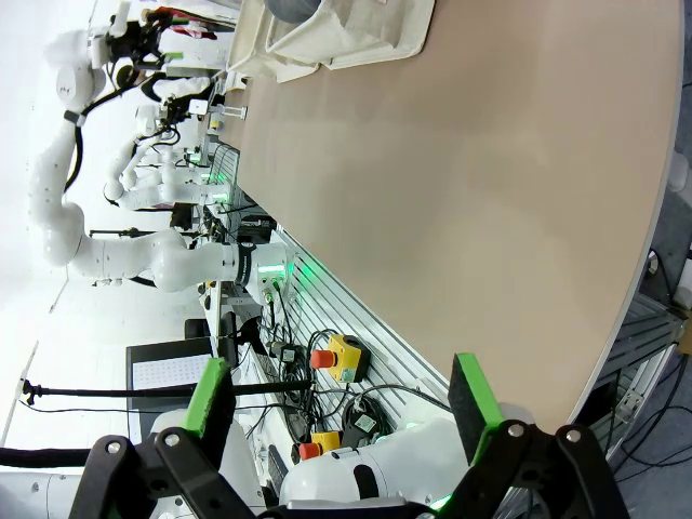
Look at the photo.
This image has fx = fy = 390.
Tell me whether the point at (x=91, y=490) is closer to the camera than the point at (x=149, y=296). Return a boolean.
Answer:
True
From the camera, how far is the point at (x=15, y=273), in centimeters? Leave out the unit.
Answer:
420.7
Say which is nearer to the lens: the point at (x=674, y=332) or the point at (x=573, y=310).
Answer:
point at (x=573, y=310)
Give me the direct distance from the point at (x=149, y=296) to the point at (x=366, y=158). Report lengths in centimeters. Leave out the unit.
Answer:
506.0
